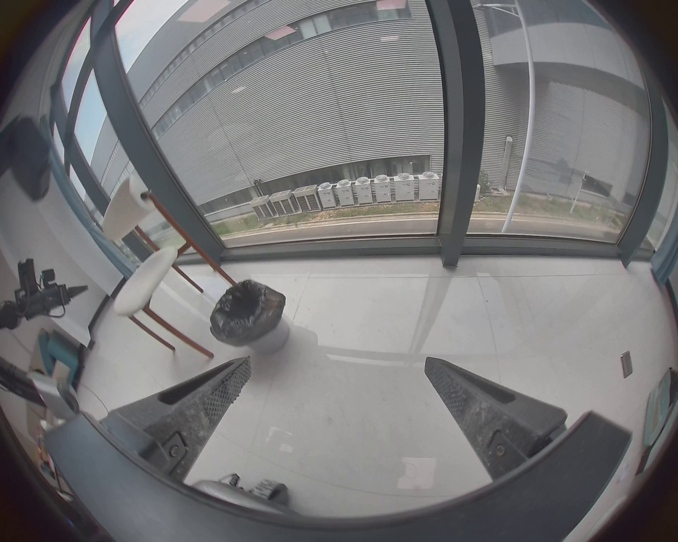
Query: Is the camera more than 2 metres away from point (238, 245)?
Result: No.
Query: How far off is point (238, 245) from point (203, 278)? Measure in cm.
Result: 37
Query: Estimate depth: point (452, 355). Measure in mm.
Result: 519
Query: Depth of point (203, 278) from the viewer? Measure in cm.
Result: 117
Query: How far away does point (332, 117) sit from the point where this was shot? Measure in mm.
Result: 542
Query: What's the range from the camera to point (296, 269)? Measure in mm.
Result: 980
